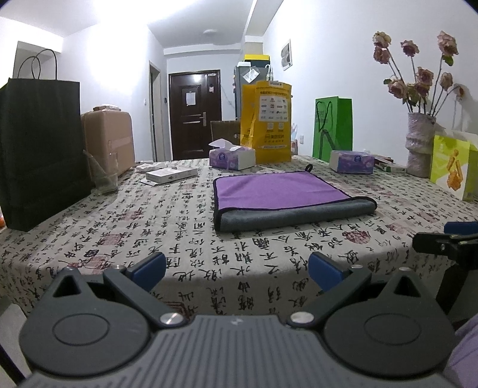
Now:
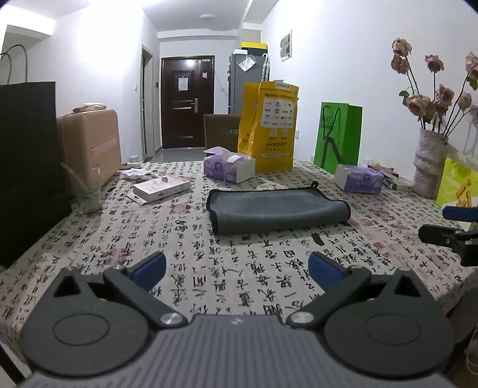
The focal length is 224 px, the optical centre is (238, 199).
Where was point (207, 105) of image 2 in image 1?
[215, 118]
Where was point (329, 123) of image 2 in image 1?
[323, 117]
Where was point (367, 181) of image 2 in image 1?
[358, 162]
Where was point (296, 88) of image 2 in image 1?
[289, 86]
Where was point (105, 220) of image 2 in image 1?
[121, 196]
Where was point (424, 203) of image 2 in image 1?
[418, 181]
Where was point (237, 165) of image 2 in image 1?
[238, 153]
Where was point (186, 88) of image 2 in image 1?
[194, 102]
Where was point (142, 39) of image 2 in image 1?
[148, 55]
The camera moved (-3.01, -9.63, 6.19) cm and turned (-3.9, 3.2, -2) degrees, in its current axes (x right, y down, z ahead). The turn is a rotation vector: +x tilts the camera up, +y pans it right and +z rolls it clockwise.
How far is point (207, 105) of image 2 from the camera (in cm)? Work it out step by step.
In image 1: (215, 118)
Lens distortion: too large to triangulate
Estimated depth ≈ 440.7 cm
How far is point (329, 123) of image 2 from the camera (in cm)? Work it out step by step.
In image 1: (323, 117)
Lens distortion: too large to triangulate
Estimated depth ≈ 77.5 cm
